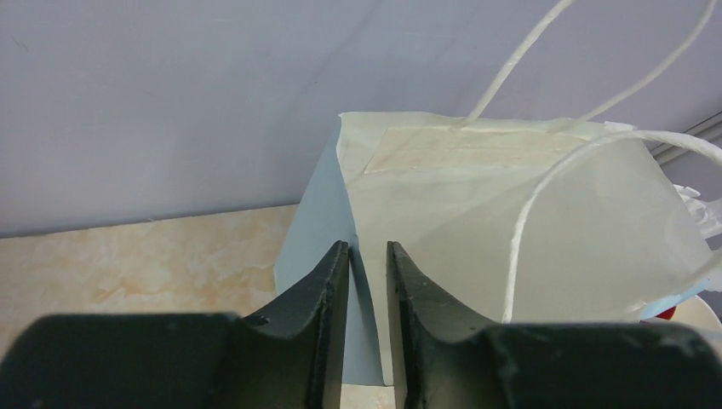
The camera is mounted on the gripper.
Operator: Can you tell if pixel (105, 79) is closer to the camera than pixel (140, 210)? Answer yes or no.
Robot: yes
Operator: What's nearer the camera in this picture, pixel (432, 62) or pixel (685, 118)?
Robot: pixel (432, 62)
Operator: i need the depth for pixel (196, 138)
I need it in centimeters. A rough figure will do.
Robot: 29 centimetres
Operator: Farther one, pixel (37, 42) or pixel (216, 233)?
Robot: pixel (216, 233)
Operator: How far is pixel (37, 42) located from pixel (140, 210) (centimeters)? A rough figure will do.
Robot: 21 centimetres
